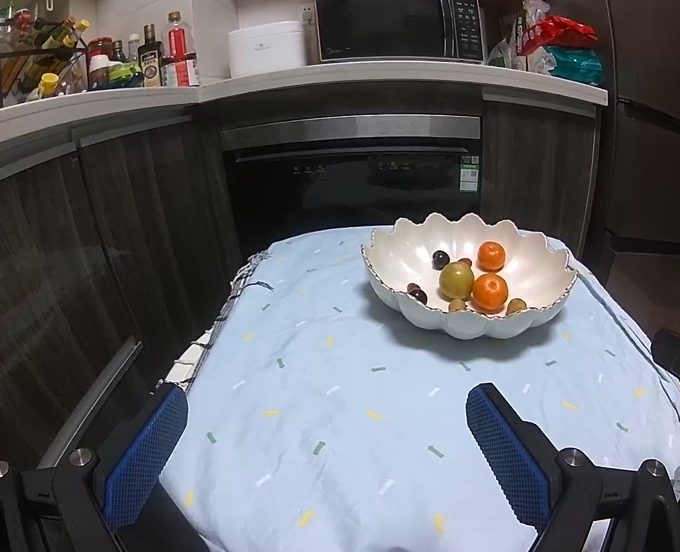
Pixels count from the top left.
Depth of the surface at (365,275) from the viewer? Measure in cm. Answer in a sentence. The surface at (365,275) appears at a camera distance of 50.7 cm.
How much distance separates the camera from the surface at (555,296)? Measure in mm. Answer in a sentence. From where the picture was taken, the surface at (555,296) is about 357 mm away.
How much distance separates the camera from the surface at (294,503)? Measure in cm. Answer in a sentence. The z-distance from the camera to the surface at (294,503) is 20.8 cm.
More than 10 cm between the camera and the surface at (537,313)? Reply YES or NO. YES
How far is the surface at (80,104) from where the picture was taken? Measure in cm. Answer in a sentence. Measured from the camera, the surface at (80,104) is 30.7 cm away.
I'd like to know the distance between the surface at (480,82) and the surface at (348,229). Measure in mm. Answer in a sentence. The direct distance between the surface at (480,82) and the surface at (348,229) works out to 418 mm.
